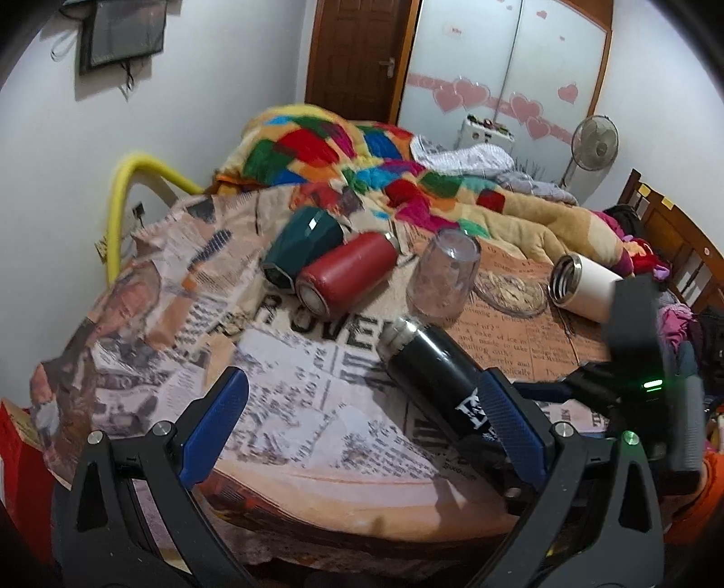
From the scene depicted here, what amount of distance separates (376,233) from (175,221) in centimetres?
48.4

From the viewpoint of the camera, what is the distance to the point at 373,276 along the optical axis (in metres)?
0.293

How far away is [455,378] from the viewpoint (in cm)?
18.9

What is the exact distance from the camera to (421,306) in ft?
1.011

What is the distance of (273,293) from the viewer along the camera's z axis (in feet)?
1.013

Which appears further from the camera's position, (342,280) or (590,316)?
(590,316)

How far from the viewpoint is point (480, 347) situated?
0.285 metres

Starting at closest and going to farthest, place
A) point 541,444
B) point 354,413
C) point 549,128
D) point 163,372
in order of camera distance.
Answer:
point 541,444 < point 354,413 < point 163,372 < point 549,128

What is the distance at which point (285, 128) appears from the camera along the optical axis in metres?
0.659

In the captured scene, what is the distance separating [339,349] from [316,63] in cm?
283.9

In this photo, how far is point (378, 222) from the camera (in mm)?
549

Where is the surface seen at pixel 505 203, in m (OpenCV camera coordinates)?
(0.409, -0.253, 0.694)

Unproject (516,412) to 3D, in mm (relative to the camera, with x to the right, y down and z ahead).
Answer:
(53, 41, 78)

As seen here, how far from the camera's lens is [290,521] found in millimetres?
158

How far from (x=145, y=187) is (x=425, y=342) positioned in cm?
135.9

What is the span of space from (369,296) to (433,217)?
408 mm

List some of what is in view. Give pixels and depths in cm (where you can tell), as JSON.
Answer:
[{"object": "standing fan", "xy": [593, 143]}, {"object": "bright patchwork quilt", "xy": [326, 149], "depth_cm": 67.2}, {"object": "brown door", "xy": [358, 54], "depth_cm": 187.0}, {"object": "newspaper-print cloth", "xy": [290, 407], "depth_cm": 22.2}]

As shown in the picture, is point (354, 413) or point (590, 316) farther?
point (590, 316)
